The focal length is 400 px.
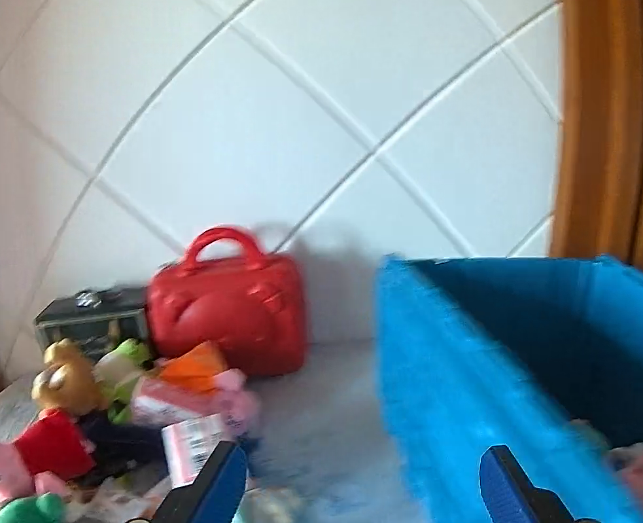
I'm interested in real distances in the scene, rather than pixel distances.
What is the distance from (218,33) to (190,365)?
0.63 meters

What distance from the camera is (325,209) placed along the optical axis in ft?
2.70

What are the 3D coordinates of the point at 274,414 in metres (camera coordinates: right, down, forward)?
(-0.086, 0.265, 0.667)

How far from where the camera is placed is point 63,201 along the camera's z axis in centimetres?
73.7

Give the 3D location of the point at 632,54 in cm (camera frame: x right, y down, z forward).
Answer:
(67.8, -53.8, 63.4)

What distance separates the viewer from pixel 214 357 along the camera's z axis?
0.65 metres

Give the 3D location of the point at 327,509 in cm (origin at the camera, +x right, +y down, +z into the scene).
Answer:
(0.2, 32.3, 45.7)

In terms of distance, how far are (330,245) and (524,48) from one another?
0.66 metres

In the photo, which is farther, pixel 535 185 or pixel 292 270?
pixel 535 185

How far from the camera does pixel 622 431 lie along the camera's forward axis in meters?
0.45

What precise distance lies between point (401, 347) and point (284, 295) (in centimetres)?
30.8

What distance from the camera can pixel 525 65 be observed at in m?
0.77

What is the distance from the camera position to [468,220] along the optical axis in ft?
2.84

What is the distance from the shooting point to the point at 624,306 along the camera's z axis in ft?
1.59

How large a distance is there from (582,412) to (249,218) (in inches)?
28.51

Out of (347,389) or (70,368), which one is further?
(347,389)

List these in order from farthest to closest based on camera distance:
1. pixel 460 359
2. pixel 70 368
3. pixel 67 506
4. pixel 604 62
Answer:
1. pixel 604 62
2. pixel 70 368
3. pixel 67 506
4. pixel 460 359

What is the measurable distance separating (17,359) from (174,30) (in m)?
0.85

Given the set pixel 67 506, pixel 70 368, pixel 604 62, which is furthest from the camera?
pixel 604 62

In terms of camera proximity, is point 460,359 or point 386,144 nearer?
point 460,359

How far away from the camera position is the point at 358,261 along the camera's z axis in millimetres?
864

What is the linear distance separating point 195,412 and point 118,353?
0.24 m

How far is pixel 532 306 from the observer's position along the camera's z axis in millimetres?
549
